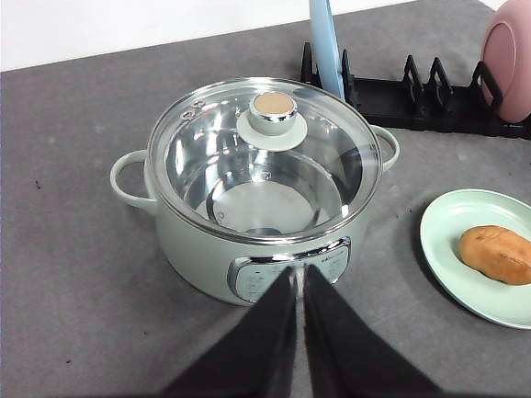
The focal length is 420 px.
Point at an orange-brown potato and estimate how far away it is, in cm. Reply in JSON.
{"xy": [501, 253], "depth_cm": 49.3}
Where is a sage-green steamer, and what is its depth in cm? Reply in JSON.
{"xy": [194, 243], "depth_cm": 38.3}
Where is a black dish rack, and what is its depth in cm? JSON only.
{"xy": [413, 105], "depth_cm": 71.2}
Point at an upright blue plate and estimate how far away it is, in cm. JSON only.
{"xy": [321, 34], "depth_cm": 57.1}
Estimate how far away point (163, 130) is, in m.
0.436
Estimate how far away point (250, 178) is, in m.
0.539
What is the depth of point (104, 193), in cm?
55.2
